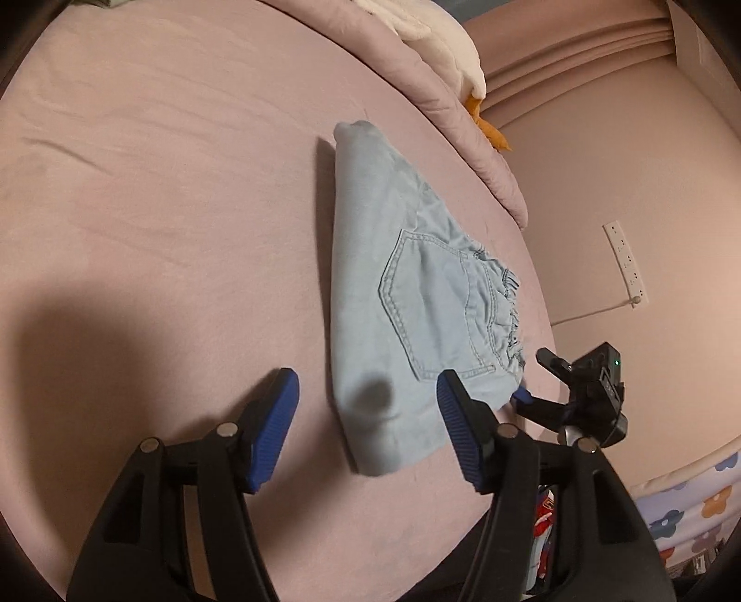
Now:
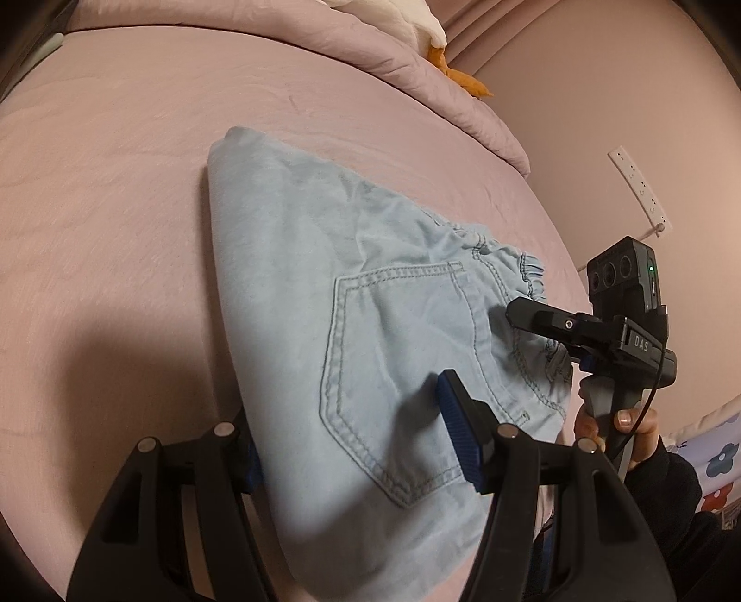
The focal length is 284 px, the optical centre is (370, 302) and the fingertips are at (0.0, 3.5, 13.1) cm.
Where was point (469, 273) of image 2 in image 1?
[471, 263]
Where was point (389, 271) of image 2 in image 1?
[429, 237]
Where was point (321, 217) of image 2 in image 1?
[403, 194]
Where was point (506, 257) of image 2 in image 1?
[495, 266]
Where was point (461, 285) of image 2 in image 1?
[465, 267]
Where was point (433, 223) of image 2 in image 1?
[452, 227]
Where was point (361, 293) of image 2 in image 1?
[413, 242]
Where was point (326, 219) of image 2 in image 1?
[405, 195]
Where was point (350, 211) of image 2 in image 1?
[417, 196]
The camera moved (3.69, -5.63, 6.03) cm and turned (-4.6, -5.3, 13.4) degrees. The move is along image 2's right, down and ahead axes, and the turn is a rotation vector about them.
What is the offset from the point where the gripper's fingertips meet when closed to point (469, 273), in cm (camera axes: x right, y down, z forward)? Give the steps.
Same point in image 1: (471, 263)
Lens distortion: small
Without the rotation = (471, 263) rotated by (4.6, 5.3, -13.4) degrees = (488, 211)
Parallax in y = 211 − 273 = -62 px
Pixels from centre = 211 − 302 = -91 px
Depth = (focal length × move down − pixels from centre × move ahead) ÷ parallax = (284 × (-5.63) − (-91) × 6.03) ÷ (-62) = (-1598.92 − (-548.73)) ÷ (-62) = -1050.19 ÷ (-62) = 16.9 cm
Right of the camera ≈ 6.2 cm
Down from the camera ≈ -1.8 cm
Offset = (right, down, depth) − fingertips = (6.2, -1.8, 16.9) − (0.0, 3.5, 13.1) = (6.2, -5.3, 3.8) cm
Is that point where the fingertips would close? no
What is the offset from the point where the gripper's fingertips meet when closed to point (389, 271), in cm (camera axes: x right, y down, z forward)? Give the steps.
Same point in image 1: (429, 237)
Lens distortion: small
Without the rotation = (429, 237) rotated by (4.6, 5.3, -13.4) degrees = (438, 195)
Parallax in y = 195 − 271 = -76 px
Pixels from centre = 195 − 302 = -107 px
Depth = (focal length × move down − pixels from centre × move ahead) ÷ parallax = (284 × (-5.63) − (-107) × 6.03) ÷ (-76) = (-1598.92 − (-645.21)) ÷ (-76) = -953.71 ÷ (-76) = 12.5 cm
Right of the camera = (x − centre x) × depth ÷ focal length = (389 − 370) × 12.5 ÷ 284 = 0.8 cm
Down from the camera = (y − centre y) × depth ÷ focal length = (271 − 302) × 12.5 ÷ 284 = -1.4 cm
Offset = (right, down, depth) − fingertips = (0.8, -1.4, 12.5) − (0.0, 3.5, 13.1) = (0.8, -4.9, -0.6) cm
Is that point where the fingertips would close? no
